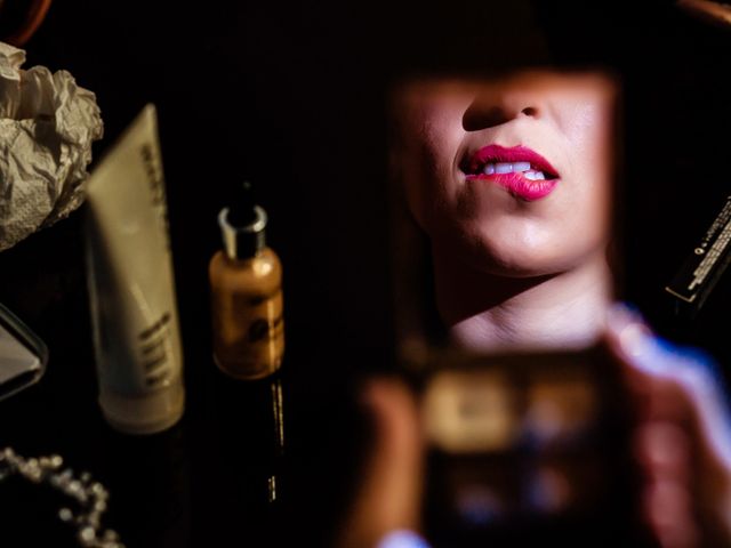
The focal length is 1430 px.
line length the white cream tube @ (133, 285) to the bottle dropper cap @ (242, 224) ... 57 mm
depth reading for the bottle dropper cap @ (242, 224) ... 634 mm
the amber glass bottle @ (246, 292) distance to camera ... 647 mm
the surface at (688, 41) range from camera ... 806 mm
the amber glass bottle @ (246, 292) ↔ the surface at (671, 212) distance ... 233 mm
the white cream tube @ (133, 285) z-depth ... 613 mm
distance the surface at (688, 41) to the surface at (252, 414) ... 336 mm
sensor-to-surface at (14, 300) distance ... 711 mm
